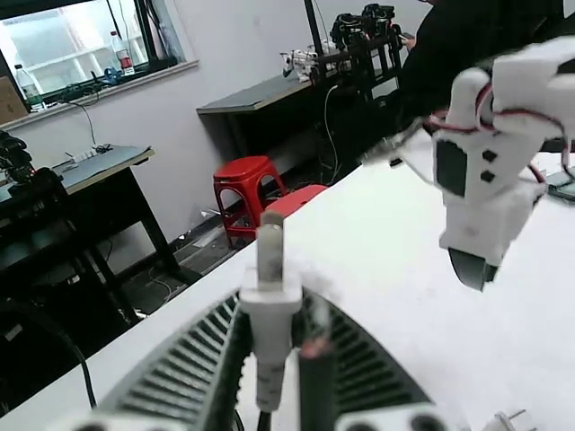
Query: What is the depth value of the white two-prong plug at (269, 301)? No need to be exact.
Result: 4 in
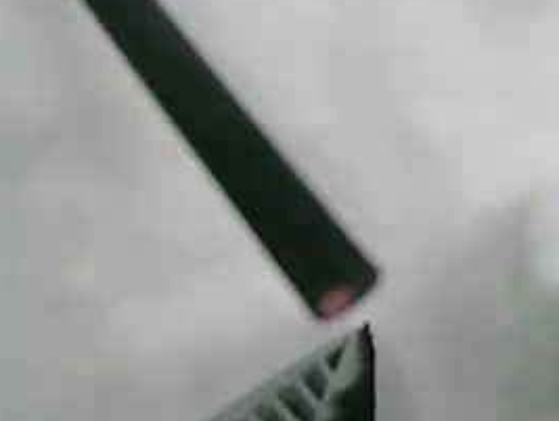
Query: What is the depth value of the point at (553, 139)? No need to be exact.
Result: 5 in
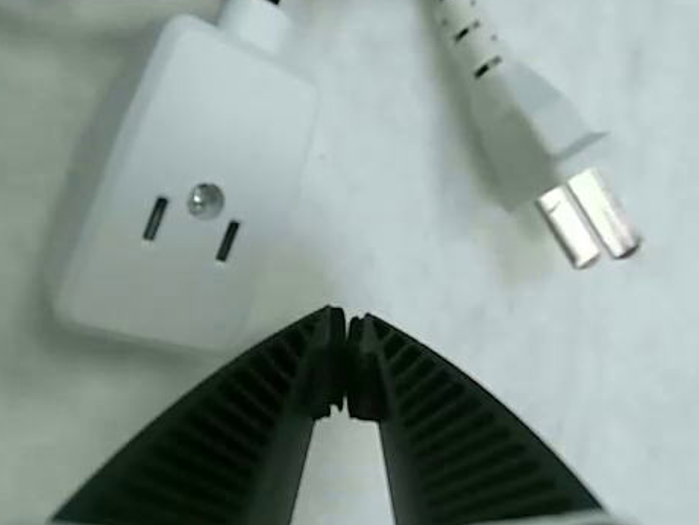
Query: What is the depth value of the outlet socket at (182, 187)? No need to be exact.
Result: 4 in
